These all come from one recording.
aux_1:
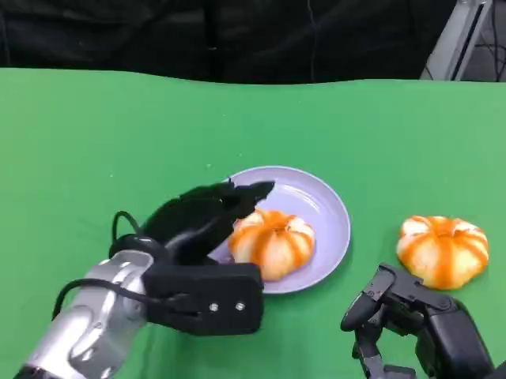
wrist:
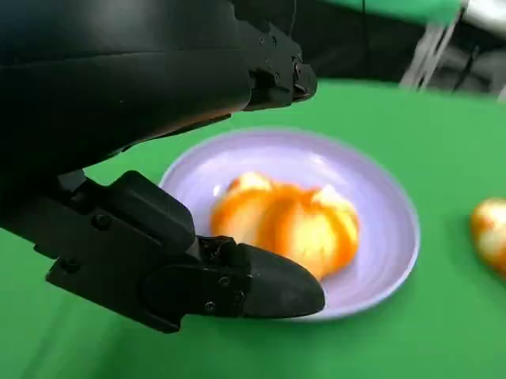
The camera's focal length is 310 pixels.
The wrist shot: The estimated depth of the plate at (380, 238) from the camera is 24.3 cm.
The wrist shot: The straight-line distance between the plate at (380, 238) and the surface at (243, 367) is 14.0 cm.
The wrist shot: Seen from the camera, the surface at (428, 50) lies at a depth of 89.8 cm.
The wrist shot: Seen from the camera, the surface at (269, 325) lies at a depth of 18.6 cm.
